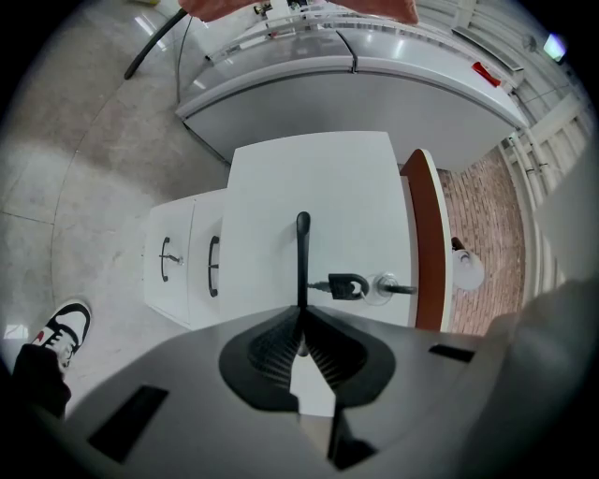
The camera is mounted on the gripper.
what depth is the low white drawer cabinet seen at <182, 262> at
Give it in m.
0.286 m.
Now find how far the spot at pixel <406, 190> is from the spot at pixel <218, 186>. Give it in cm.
Best guess: 82.2 cm.
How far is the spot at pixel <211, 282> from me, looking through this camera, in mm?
Looks like 255 mm.
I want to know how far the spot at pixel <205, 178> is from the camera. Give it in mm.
The depth is 591 mm.
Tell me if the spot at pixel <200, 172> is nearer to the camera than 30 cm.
no
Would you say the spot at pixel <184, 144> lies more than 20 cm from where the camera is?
yes
